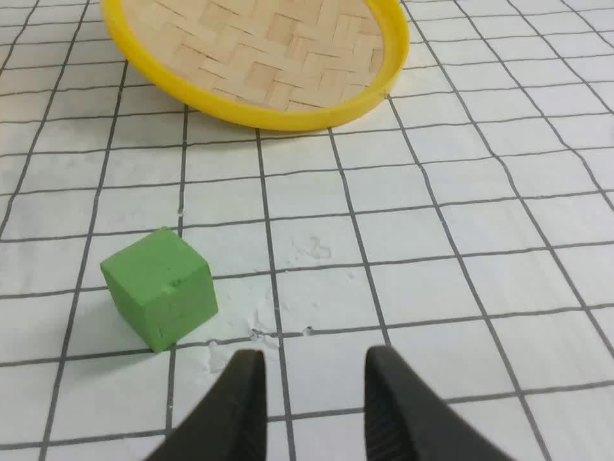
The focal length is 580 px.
**Between pixel column 555, row 374 and the green cube at column 160, row 289, how far is it? A rough figure will do.**
17 cm.

**Pixel column 275, row 366 to pixel column 125, row 61, how far? A rough figure will do.**
31 cm.

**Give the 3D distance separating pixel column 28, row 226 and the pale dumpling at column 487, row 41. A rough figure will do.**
I can't see the pale dumpling here.

**Compare pixel column 501, row 265 with the yellow-rimmed woven lid at column 259, row 51: which one is closer to the camera?**
Pixel column 501, row 265.

